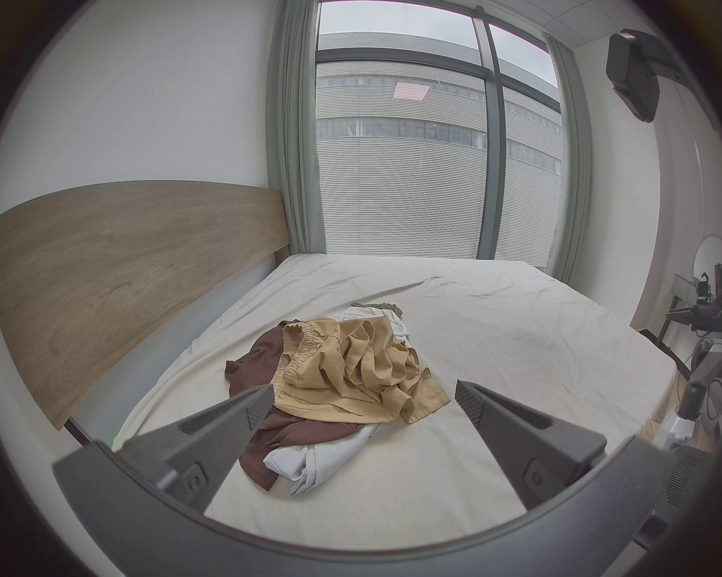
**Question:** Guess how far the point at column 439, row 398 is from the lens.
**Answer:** It's about 0.357 m away.

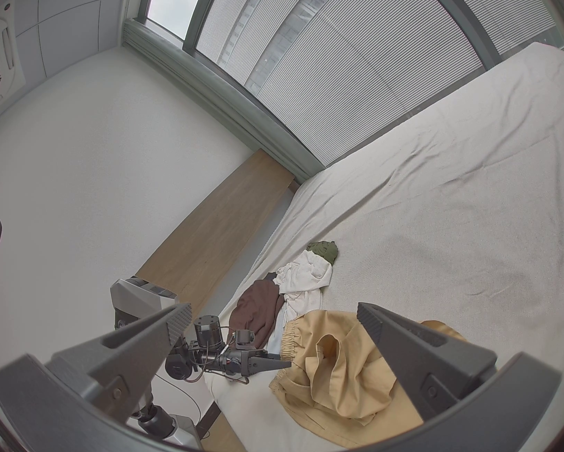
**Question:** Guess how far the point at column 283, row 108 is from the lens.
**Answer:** It's about 1.215 m away.

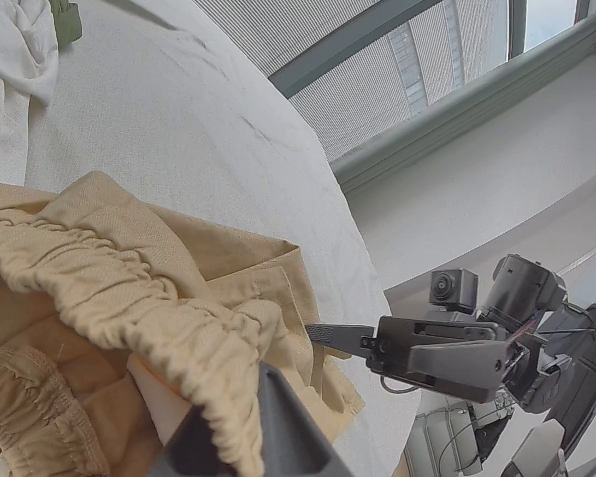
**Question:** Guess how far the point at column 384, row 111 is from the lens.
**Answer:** It's about 1.709 m away.

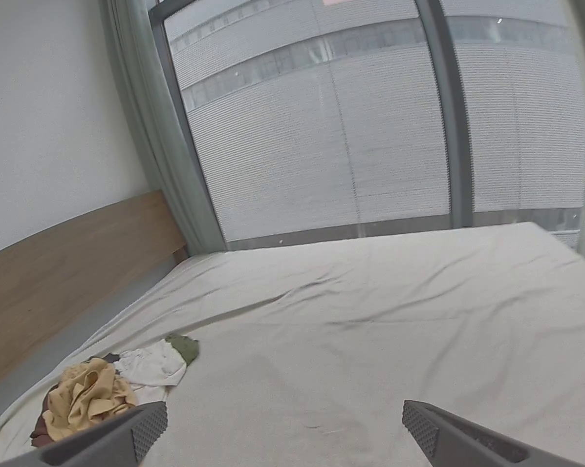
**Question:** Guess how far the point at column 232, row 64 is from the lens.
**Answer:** It's about 1.305 m away.

